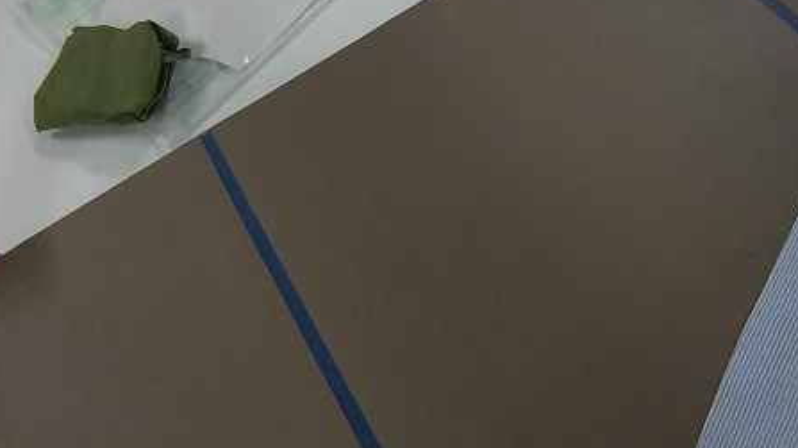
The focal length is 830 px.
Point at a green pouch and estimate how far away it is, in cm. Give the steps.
Position in the image: (108, 77)
Edge pixels: (43, 81), (172, 68)
Span in pixels = sqrt((172 - 43)**2 + (81 - 68)**2) = 130 px
Physical span ~ 13.0 cm
Depth = focal length * physical span / span in pixels = 830 * 13.0 / 130 = 83.0 cm
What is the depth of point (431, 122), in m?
0.611
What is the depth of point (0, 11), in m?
0.905
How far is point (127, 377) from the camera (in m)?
0.553
